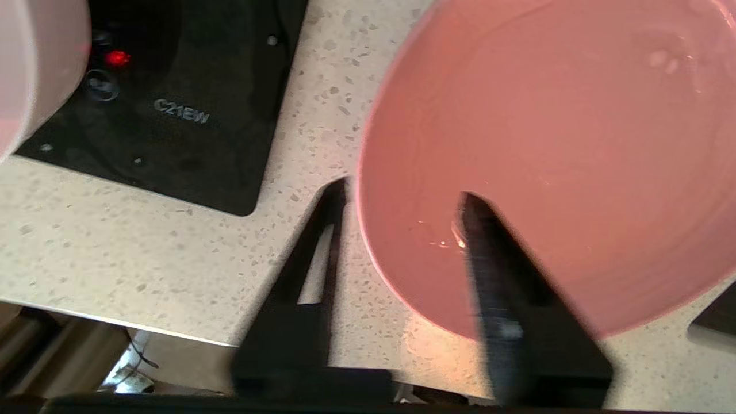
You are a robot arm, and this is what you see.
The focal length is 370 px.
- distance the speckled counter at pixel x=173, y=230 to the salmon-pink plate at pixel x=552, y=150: 195 mm
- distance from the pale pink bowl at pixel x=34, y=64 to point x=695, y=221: 296 mm
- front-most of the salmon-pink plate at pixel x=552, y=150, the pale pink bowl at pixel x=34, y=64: the pale pink bowl
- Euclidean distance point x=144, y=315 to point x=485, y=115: 219 mm
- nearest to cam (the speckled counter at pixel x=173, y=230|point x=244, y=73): point x=244, y=73
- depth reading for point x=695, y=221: 205 mm
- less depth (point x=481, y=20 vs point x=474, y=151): point x=481, y=20
